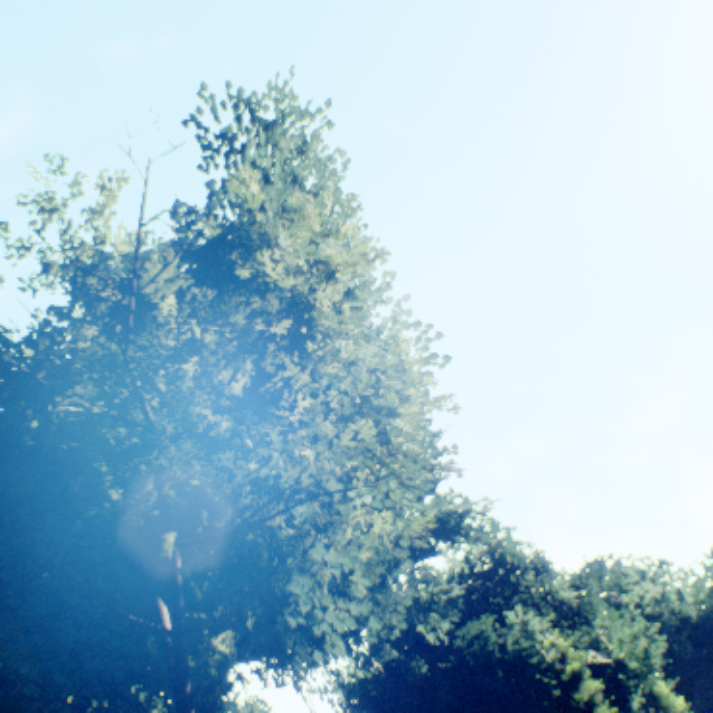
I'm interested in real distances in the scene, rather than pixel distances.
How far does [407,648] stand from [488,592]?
427 inches

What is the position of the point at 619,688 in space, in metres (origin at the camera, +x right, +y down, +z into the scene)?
(24.97, 31.86, 58.33)

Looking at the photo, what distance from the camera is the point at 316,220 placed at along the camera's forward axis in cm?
1623

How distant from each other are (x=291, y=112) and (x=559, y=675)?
4393cm

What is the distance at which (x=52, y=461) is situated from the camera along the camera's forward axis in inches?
588

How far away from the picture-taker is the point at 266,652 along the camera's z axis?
3541cm

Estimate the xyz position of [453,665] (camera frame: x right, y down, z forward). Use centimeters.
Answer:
(836, 2706, 5270)

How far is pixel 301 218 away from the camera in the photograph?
52.8ft

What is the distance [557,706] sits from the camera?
148 feet

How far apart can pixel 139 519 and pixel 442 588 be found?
104 ft

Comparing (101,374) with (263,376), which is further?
(263,376)

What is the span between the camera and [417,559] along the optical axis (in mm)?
42290

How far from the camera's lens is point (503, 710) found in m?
51.4

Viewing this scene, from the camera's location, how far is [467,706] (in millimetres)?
55208

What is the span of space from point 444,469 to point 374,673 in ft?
79.0

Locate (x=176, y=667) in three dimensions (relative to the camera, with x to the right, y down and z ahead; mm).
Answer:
(-4451, 7659, 14526)

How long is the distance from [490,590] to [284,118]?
53.0 meters

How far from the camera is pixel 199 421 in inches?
556

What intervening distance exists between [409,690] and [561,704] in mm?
14330
